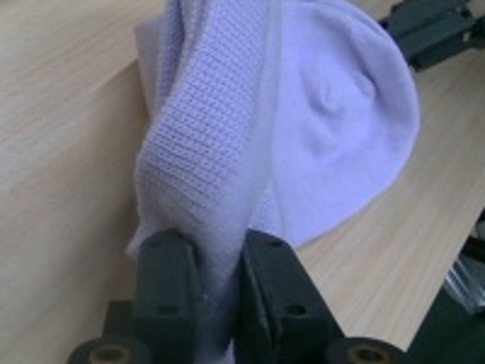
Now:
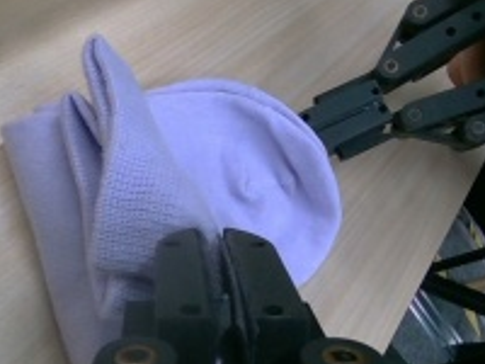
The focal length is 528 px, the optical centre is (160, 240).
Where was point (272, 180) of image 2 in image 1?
[350, 88]
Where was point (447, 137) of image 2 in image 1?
out of view
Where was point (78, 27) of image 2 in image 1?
out of view
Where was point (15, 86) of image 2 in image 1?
out of view
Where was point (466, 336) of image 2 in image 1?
out of view
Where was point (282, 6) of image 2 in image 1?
out of view
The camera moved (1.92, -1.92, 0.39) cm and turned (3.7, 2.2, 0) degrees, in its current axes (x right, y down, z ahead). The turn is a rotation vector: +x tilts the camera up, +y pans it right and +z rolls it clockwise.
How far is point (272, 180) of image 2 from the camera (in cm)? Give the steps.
Same point in image 1: (350, 88)
Lens distortion: small
Without the rotation = (350, 88) rotated by (-3.7, -2.2, 0) degrees = (325, 126)
Parallax in y = 126 − 180 = -54 px
Pixels from centre = 126 − 240 = -114 px
Depth = (focal length × move down − pixels from centre × move ahead) / parallax = (528 × (-1.92) − (-114) × 0.39) / (-54) = (-1013.76 − (-44.46)) / (-54) = -969.3 / (-54) = 17.9 cm
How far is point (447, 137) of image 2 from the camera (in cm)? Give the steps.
Same point in image 1: out of view, so can't triangulate
Depth ≈ 19.8 cm
